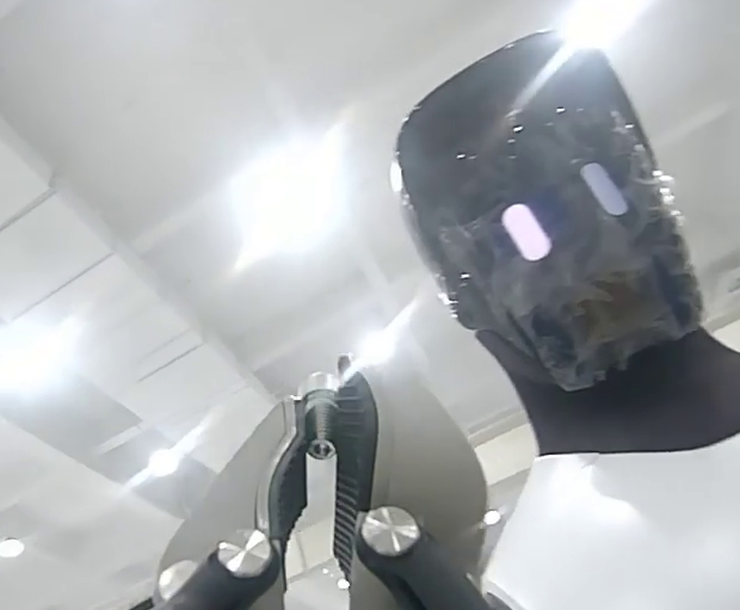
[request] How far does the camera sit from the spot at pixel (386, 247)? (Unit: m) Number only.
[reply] 4.015
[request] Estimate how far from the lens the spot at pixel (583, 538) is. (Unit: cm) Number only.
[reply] 28.7
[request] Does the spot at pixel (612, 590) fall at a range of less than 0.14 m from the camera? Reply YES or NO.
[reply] NO.
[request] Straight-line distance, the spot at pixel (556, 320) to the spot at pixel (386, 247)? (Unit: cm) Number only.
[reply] 367.8
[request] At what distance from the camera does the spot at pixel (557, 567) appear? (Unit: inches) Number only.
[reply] 11.2
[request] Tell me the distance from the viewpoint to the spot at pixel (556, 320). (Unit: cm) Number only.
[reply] 35.9
